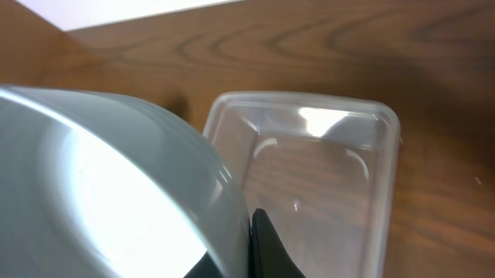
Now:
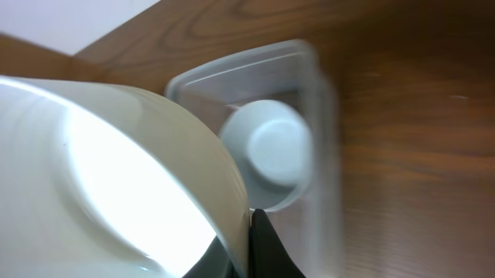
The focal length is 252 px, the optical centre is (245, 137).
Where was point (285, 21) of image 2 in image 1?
[320, 67]
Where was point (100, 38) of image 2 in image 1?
[105, 24]
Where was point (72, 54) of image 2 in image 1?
[64, 29]
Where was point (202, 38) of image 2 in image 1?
[228, 58]
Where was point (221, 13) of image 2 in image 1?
[254, 41]
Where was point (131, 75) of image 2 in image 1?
[136, 71]
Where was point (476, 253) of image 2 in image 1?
out of view
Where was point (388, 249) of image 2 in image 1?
out of view
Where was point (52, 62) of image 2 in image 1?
[39, 32]
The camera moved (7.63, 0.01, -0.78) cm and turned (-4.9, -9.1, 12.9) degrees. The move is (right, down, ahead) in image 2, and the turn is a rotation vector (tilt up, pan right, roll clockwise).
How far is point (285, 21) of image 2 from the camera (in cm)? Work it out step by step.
In image 1: (320, 67)
Lens distortion: small
Corrected for the turn = (320, 67) rotated by (4.9, 9.1, -12.9) degrees = (347, 17)
Shift in x = 347 - 285 = 62 px
Pixels from centre = 347 - 245 = 102 px
Depth = (focal length * move right - pixels from centre * move ahead) / shift = (252 * 7.63 - 102 * (-0.78)) / 62 = (1922.76 - (-79.56)) / 62 = 2002.32 / 62 = 32.3 cm
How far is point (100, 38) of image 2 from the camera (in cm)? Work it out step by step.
In image 1: (105, 24)
Lens distortion: small
Corrected for the turn = (105, 24) rotated by (4.9, 9.1, -12.9) degrees = (127, 36)
Shift in x = 127 - 100 = 27 px
Pixels from centre = 127 - 245 = -118 px
Depth = (focal length * move right - pixels from centre * move ahead) / shift = (252 * 7.63 - (-118) * (-0.78)) / 27 = (1922.76 - 92.04) / 27 = 1830.72 / 27 = 67.8 cm
